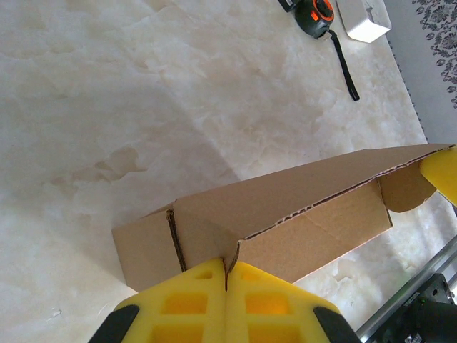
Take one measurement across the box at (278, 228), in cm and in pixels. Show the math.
Actual size ≈ 22.2 cm
Opposite edges: (123, 270), (433, 187)
Size in pixels = √((433 − 123)² + (270 − 187)²) = 321 px
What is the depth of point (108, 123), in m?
0.262
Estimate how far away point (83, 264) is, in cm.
22.7
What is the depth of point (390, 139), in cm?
49.6
